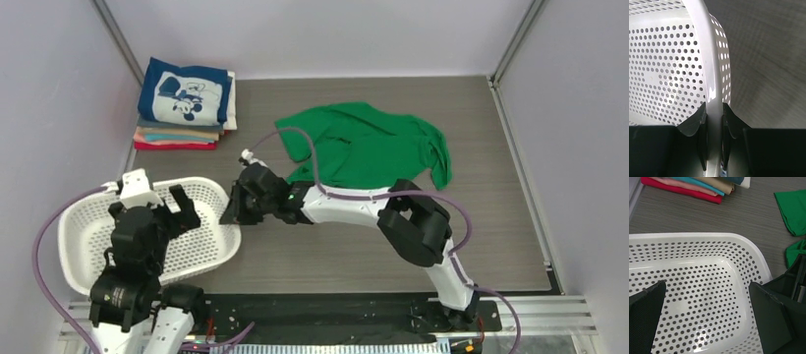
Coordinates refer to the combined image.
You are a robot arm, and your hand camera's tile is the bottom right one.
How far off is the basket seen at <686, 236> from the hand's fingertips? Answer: 132 mm
